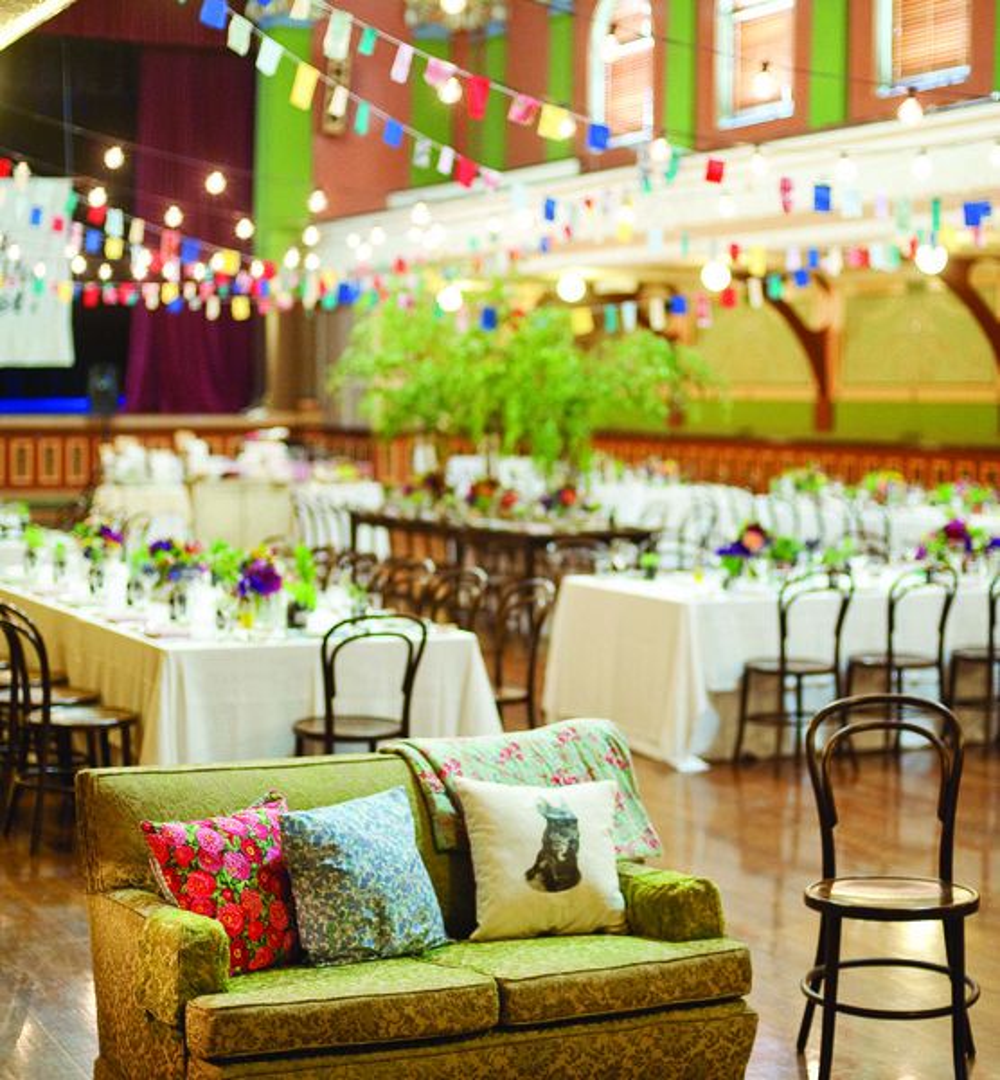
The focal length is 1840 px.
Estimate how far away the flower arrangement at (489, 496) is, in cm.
1235.9
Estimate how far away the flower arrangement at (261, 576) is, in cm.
693.4
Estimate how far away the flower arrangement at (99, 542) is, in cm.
868.0
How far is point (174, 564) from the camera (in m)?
7.559
